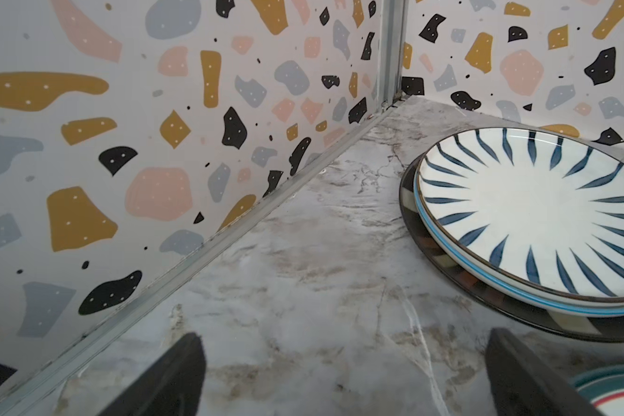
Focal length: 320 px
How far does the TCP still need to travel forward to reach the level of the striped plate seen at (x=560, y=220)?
~15.4 cm
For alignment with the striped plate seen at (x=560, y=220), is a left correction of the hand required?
No
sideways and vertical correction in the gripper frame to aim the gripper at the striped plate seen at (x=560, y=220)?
18.3 cm to the right; 6.3 cm down
